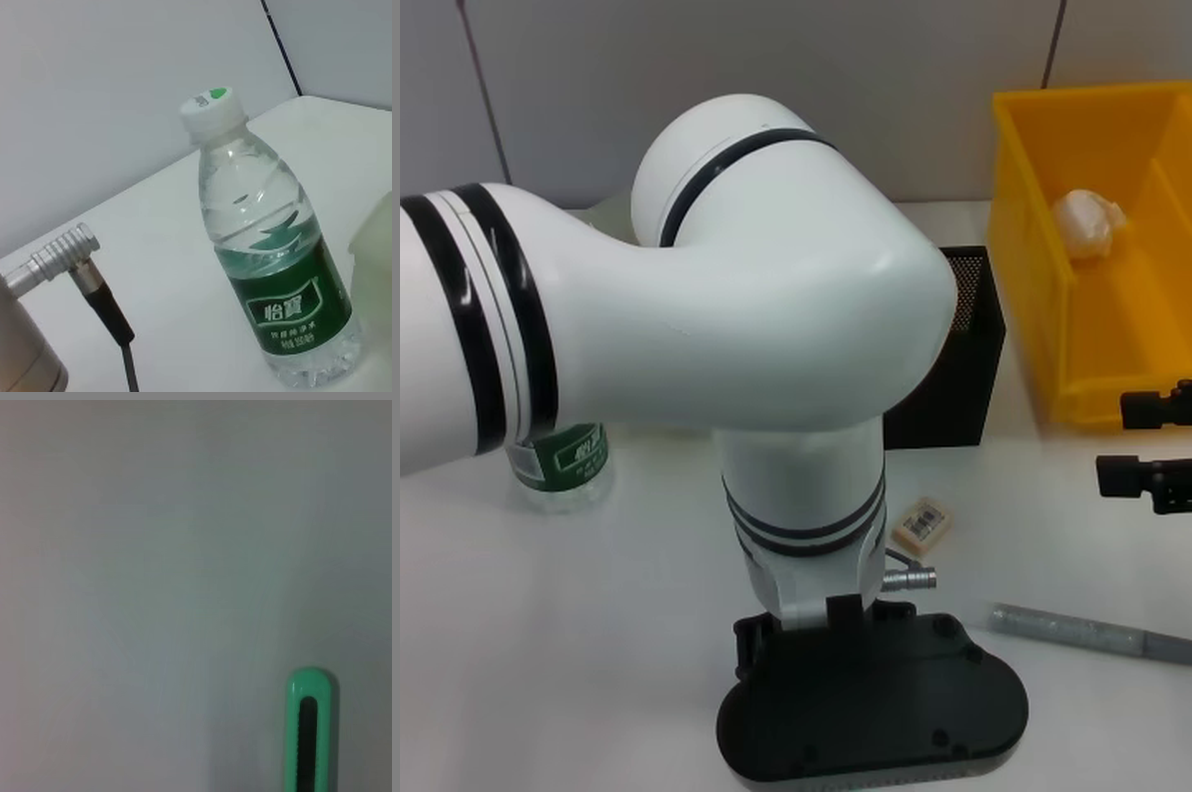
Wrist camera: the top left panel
Operator: Along whichever side is longest, how long is the bottle at pixel (274, 245)? A rough figure will do.
Robot: 18 cm
Operator: For my lab report, what is the width of the bottle at pixel (274, 245)? A rough figure will do.
Robot: 6 cm
Operator: Distance of the bottle at pixel (274, 245) from the lens? A rough figure will do.
Robot: 45 cm
